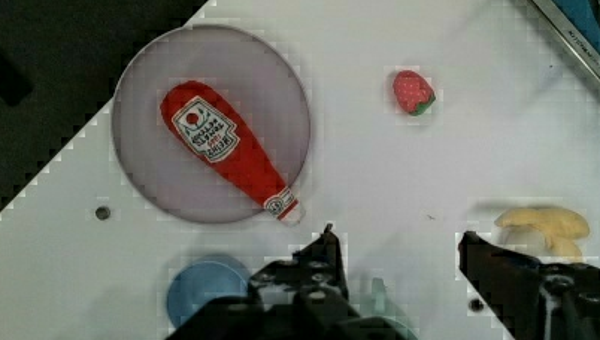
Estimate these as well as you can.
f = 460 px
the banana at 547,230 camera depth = 57 cm
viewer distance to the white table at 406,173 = 59 cm
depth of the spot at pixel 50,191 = 57 cm
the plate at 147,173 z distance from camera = 57 cm
